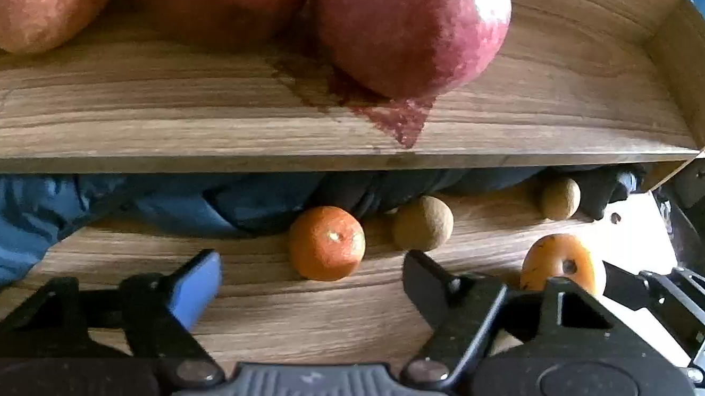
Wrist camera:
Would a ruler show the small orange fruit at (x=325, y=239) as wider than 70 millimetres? No
